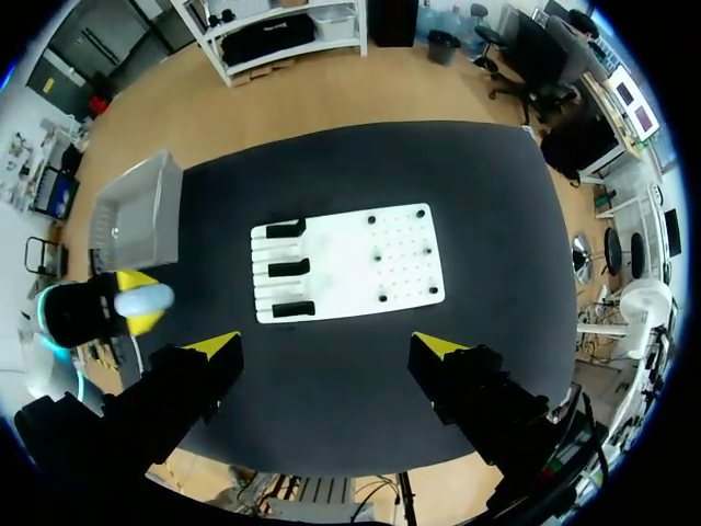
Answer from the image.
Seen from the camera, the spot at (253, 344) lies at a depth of 351 mm.
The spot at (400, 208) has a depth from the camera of 356 mm.
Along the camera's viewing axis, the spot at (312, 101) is 1284 mm out.
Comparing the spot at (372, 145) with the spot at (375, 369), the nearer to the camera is the spot at (375, 369).
